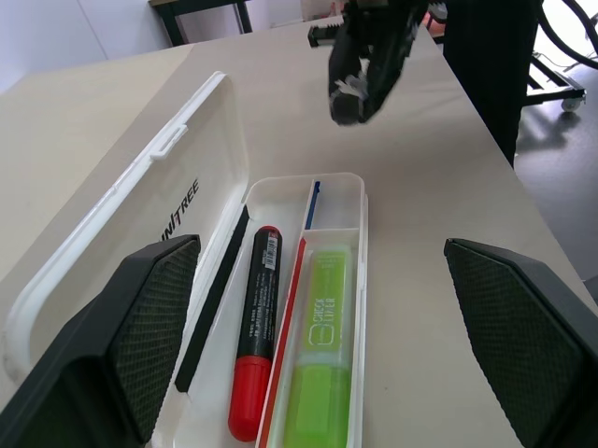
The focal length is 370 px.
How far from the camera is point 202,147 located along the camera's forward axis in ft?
0.722

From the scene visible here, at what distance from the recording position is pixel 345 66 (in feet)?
0.716

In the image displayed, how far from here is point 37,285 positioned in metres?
0.108

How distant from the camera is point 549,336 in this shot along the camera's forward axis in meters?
0.061

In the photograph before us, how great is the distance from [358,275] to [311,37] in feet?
0.561

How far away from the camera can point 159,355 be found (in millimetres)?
73

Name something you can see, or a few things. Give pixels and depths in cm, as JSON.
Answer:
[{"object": "green marker", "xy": [322, 367], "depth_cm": 16.4}, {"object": "red marker", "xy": [253, 344], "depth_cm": 18.3}, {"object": "thin black stick", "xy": [213, 301], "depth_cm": 21.9}]

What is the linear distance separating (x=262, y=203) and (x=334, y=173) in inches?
2.40

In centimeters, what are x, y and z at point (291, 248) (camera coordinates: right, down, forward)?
(-0.4, 1.7, 24.8)

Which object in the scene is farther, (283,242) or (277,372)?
(283,242)

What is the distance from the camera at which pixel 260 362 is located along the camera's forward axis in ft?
0.580

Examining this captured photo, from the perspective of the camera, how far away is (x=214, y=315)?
21.6cm

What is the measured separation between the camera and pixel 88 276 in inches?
5.08

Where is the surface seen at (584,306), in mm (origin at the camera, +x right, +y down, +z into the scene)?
(50, 14, 63)

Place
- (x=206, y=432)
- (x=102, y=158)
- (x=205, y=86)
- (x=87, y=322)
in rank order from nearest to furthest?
(x=87, y=322) → (x=206, y=432) → (x=205, y=86) → (x=102, y=158)

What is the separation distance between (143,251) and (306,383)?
0.108m

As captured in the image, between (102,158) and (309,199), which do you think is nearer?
(309,199)

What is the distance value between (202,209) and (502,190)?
0.203 m
